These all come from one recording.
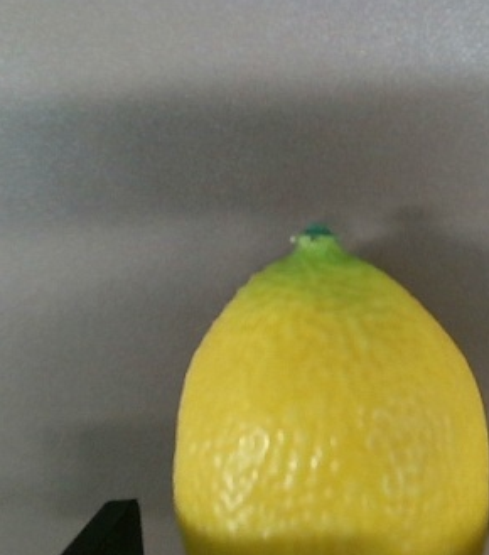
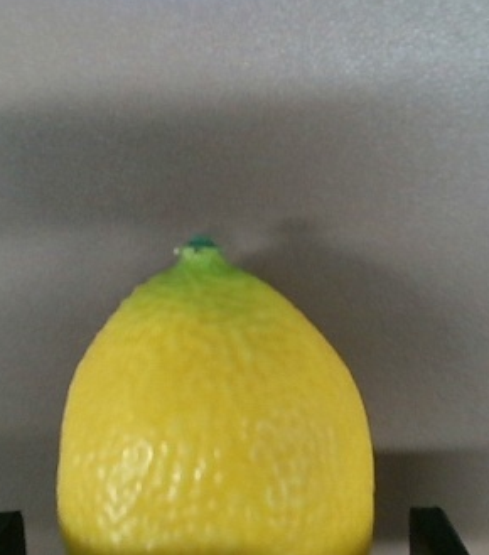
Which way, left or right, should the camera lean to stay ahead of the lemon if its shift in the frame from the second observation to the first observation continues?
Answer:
right
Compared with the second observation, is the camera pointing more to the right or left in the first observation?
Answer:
left
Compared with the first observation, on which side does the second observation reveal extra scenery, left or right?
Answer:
right
